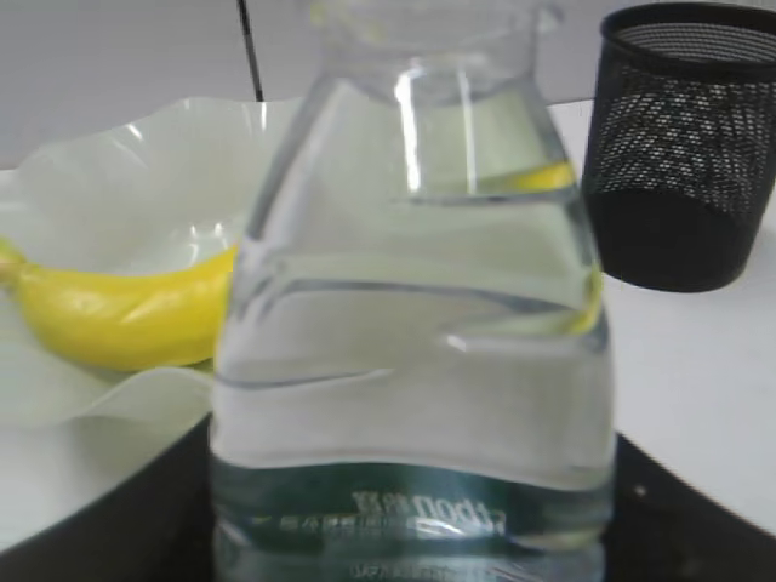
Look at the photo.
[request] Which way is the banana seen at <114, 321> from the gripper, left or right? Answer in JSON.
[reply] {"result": "left"}
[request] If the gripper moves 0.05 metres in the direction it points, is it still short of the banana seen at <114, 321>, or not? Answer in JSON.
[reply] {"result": true}
